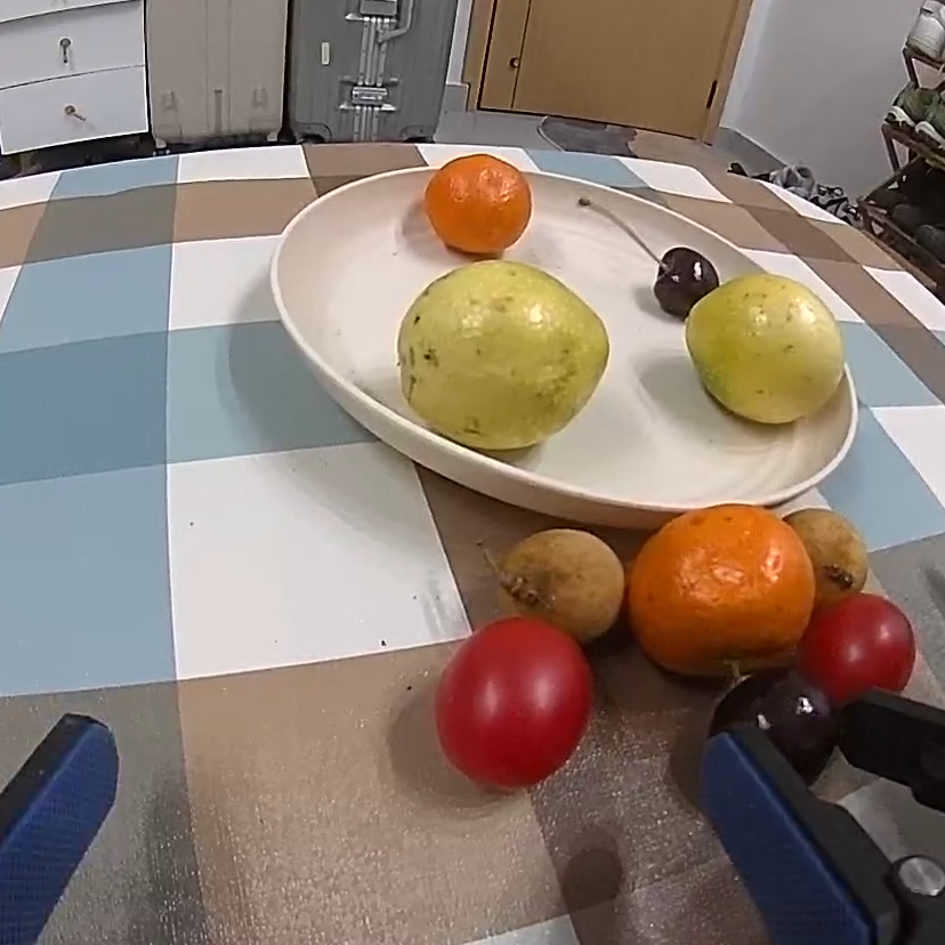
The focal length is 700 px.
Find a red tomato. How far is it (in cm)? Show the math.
Pixel: (513, 703)
Edges: (478, 780), (548, 626)
Size in the image = sqrt((548 - 478)**2 + (780 - 626)**2) = 169 px
Physical size ~ 3.1 cm
Distance = focal length * physical size / size in the image = 700 * 3.1 / 169 = 12.8 cm
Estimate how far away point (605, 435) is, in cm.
20.1
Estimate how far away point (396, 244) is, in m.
0.259
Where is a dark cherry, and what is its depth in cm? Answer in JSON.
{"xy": [791, 709], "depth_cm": 12.3}
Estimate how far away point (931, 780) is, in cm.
10.1
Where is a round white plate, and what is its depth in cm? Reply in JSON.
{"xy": [652, 451], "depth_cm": 19.9}
